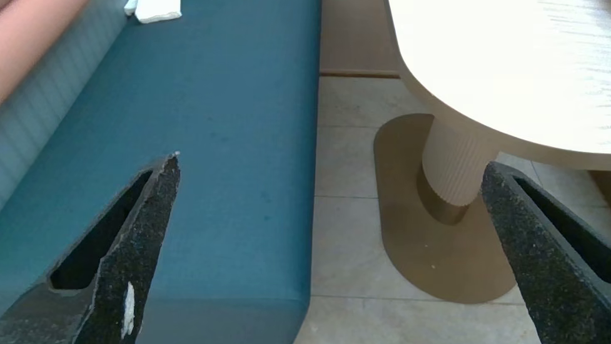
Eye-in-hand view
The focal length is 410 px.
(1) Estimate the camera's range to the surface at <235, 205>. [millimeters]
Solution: 645
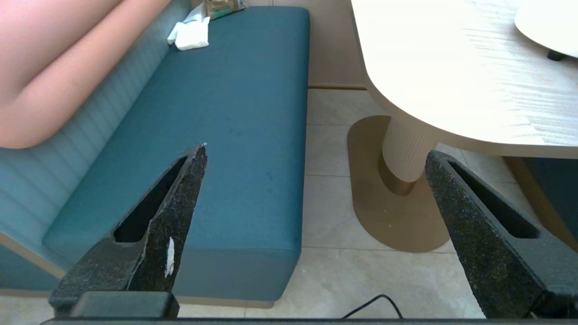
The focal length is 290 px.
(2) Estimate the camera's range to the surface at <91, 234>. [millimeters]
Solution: 599
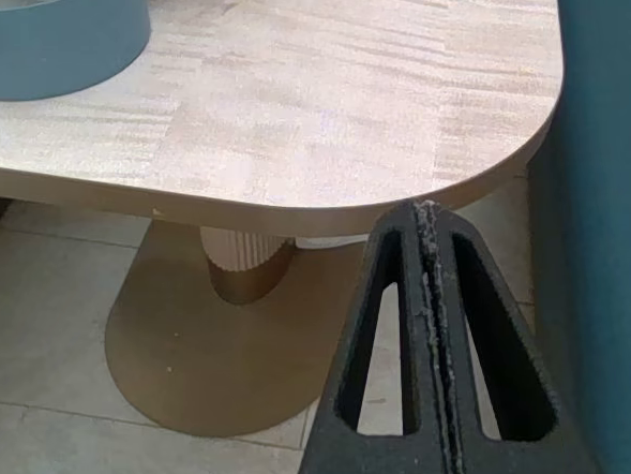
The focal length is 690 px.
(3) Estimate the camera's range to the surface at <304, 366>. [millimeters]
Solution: 967
